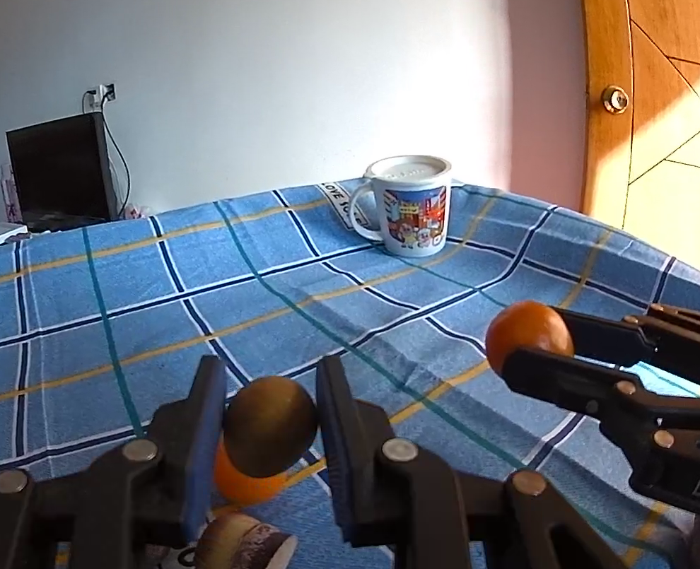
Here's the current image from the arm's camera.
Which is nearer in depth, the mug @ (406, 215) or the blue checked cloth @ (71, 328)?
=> the blue checked cloth
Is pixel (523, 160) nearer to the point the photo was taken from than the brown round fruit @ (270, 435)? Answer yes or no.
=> no
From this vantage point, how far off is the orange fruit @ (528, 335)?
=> about 15.6 cm
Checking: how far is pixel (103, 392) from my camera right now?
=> about 25.3 cm
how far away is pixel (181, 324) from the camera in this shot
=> about 34.2 cm
